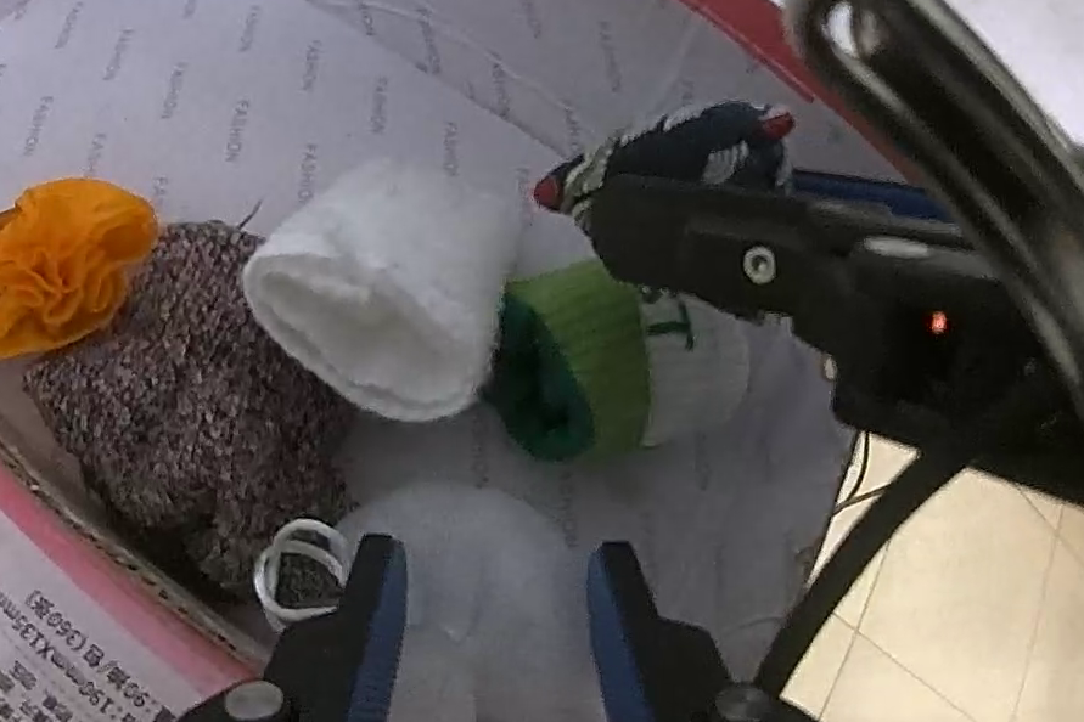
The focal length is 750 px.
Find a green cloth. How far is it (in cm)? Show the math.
Position in the image: (571, 365)
Edge pixels: (554, 271), (575, 456)
Size in pixels = √((575 - 554)² + (456 - 271)²) = 186 px
True size ≈ 4.2 cm
Depth = focal length · true size / size in pixels = 750 · 4.2 / 186 = 16.9 cm
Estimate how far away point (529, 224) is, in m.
0.213
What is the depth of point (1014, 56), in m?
0.738
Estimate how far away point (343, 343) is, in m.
0.137
